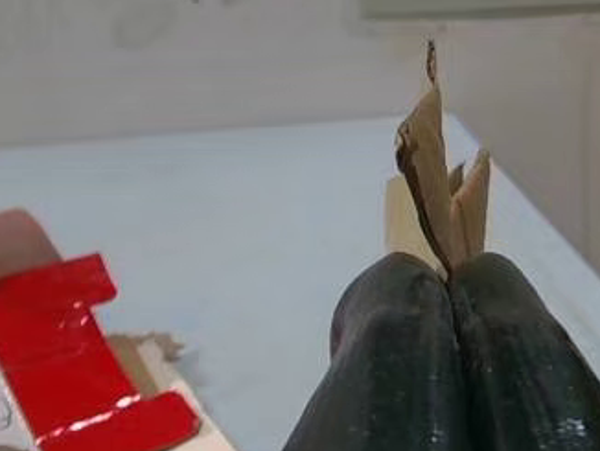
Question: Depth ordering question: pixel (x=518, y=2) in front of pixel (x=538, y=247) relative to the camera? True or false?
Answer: false

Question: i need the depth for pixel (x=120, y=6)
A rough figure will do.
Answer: 0.89 metres

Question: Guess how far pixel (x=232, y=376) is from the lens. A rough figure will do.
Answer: 0.33 metres

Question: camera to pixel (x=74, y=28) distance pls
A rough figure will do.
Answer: 0.89 metres

